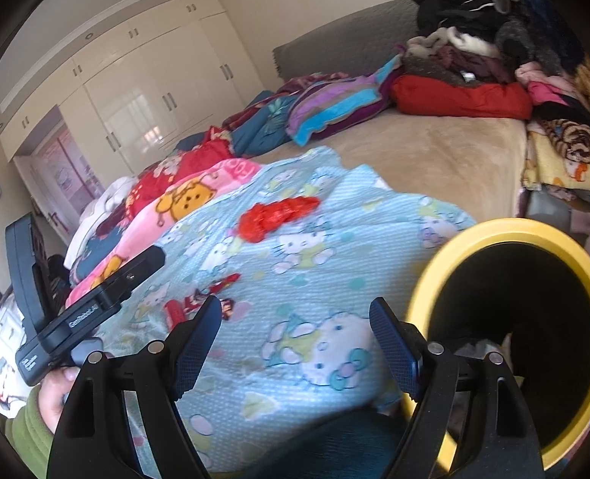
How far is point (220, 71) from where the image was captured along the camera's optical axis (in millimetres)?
2235

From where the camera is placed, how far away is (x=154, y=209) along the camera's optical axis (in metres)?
0.622

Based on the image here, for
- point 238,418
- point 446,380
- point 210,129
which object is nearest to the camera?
point 446,380

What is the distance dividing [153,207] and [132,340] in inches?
16.80

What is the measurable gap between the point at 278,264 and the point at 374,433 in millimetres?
263

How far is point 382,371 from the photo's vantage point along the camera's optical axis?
0.654 ft

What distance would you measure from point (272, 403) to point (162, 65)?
3146mm

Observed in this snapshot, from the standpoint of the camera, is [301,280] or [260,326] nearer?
[260,326]

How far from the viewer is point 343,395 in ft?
0.628

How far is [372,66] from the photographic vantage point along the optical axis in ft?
3.841

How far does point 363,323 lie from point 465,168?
1.154 ft

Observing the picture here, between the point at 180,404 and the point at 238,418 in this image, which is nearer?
the point at 238,418

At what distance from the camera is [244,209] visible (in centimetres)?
49.2

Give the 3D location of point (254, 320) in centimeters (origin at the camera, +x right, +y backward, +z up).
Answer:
(-5.1, -27.8, -10.2)

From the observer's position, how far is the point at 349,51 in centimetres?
120.9

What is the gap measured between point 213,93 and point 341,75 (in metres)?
1.918

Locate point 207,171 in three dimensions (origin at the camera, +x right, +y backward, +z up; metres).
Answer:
(-0.279, -0.684, 0.218)

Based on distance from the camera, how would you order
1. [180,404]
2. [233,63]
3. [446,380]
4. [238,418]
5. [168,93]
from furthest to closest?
[233,63] > [168,93] > [180,404] > [238,418] > [446,380]

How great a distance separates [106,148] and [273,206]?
8.941 feet

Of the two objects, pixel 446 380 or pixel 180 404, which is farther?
pixel 180 404

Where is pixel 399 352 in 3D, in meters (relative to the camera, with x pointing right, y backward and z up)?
(0.042, -0.078, -0.045)

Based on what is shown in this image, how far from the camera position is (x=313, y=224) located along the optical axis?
15.01 inches

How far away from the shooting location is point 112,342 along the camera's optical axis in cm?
35.1
